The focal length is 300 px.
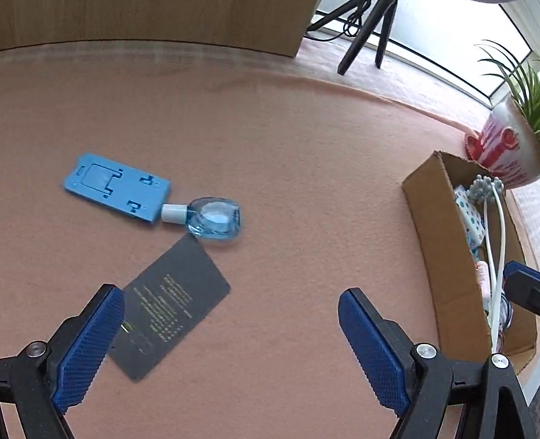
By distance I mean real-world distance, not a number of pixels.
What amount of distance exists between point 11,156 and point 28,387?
0.723 ft

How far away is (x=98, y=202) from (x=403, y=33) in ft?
2.29

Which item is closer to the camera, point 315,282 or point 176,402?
point 176,402

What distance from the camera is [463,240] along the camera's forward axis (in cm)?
23.1

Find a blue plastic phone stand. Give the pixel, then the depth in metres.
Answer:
(117, 187), 0.194 metres

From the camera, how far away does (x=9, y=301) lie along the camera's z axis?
133 mm

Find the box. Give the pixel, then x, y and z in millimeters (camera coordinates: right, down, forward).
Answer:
(440, 242), at (172, 24, 260)

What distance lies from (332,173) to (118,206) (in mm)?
202

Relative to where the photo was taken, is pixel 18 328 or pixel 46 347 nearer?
pixel 46 347

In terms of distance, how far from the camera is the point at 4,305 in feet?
0.43

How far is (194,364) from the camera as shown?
6.71 inches

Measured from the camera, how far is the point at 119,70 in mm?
252

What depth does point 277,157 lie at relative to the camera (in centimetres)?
27.2

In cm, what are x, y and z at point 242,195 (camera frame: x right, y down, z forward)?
(-2.2, -2.0, 24.0)

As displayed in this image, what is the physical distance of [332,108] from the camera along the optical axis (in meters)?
0.35

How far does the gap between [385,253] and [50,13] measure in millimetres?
469

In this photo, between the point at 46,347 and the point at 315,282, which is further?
the point at 315,282

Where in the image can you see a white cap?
(174, 213)

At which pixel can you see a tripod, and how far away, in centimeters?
(378,18), 35.2 centimeters

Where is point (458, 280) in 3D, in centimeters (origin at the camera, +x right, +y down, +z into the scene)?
(17.8, 5.8, 23.2)

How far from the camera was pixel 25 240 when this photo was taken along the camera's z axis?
15.4 centimetres
